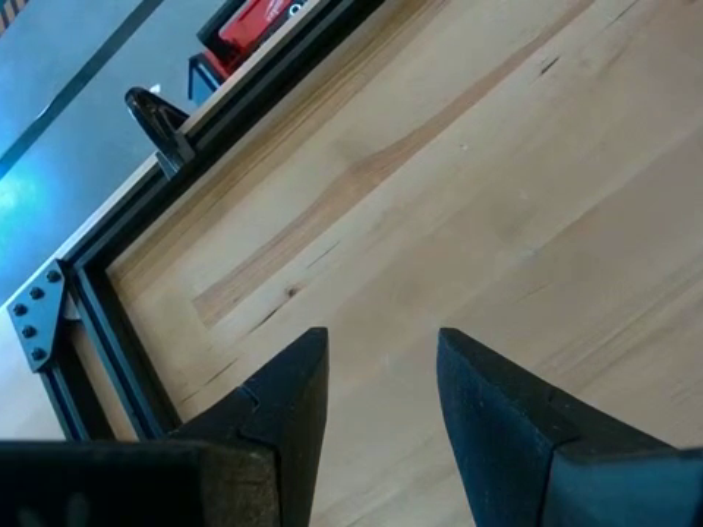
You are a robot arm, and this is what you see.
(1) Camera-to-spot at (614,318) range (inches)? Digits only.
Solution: 9.3
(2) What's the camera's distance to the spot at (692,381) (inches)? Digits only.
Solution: 8.8
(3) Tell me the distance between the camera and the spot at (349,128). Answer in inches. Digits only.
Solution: 12.0
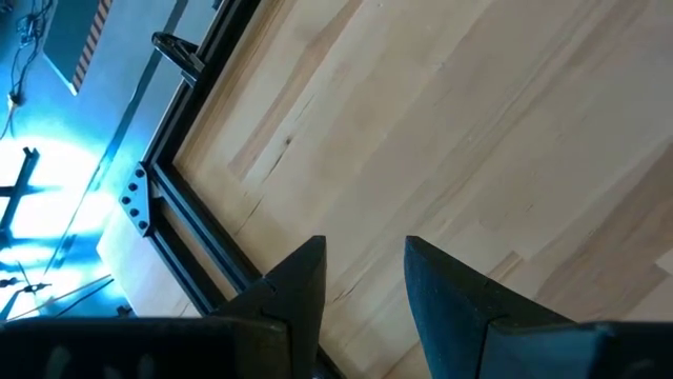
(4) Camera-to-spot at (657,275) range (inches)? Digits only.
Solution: 7.7
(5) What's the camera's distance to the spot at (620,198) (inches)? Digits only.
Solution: 8.0
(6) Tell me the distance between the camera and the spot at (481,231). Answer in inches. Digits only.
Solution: 9.4
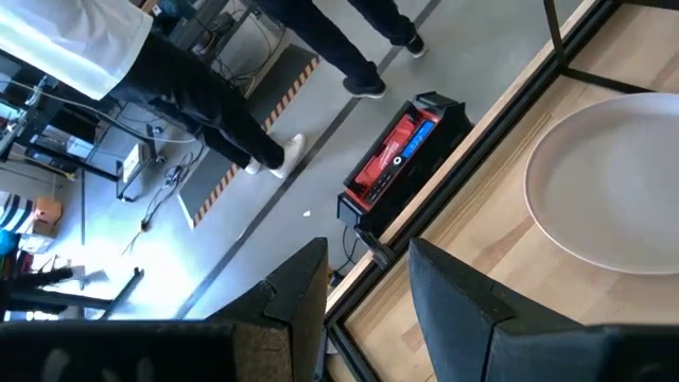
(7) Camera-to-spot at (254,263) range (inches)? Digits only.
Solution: 78.0
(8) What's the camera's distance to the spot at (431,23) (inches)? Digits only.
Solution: 74.6
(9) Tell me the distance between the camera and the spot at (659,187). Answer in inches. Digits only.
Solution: 12.9
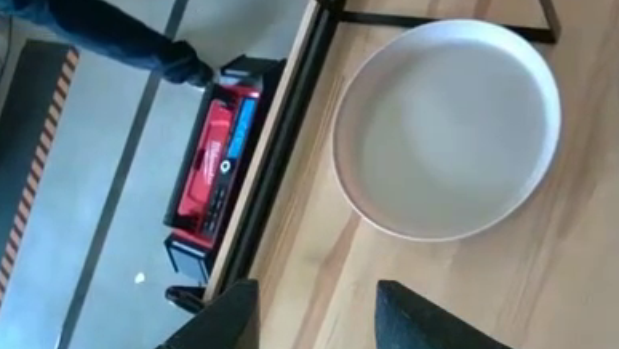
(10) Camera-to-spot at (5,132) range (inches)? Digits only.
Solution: 101.4
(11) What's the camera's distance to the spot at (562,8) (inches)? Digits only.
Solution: 16.8
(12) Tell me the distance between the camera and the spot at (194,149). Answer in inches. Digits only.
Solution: 47.5
